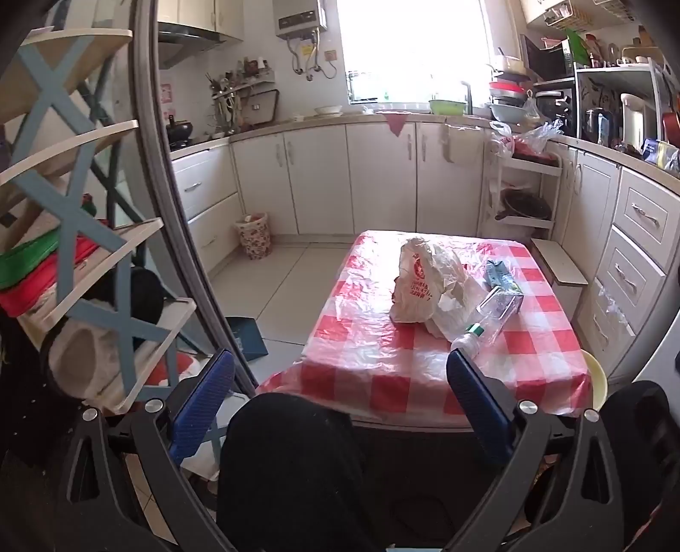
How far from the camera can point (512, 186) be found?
111.7 centimetres

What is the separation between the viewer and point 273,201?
158.0 cm

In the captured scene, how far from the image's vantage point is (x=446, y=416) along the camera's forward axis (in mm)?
322

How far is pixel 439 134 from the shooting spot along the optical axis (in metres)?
1.131

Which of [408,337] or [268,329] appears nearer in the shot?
[408,337]

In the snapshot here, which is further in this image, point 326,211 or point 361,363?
point 326,211

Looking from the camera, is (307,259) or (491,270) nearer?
(491,270)

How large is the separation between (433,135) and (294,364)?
1.262m

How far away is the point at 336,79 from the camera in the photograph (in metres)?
1.504

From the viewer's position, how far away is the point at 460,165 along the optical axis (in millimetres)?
1190

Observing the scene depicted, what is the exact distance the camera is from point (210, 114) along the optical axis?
1.639m

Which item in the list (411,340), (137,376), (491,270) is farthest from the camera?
(491,270)

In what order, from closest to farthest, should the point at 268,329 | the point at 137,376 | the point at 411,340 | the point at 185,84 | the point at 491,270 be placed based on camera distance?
the point at 137,376 < the point at 411,340 < the point at 491,270 < the point at 268,329 < the point at 185,84

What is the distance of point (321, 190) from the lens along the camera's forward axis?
1477 millimetres

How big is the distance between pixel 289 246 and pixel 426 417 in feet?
4.921

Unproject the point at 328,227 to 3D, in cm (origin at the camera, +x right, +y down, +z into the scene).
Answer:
(-7.1, -30.1, 160.9)

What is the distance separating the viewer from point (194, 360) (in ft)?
1.566

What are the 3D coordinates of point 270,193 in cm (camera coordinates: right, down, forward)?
(-43.2, -51.8, 154.9)

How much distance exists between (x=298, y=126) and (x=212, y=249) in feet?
2.807

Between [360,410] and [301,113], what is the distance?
195.5 centimetres

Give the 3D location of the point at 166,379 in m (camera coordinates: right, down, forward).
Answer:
(-0.312, 0.187, 0.372)

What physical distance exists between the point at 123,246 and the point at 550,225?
1.545 metres

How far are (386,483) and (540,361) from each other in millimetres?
477
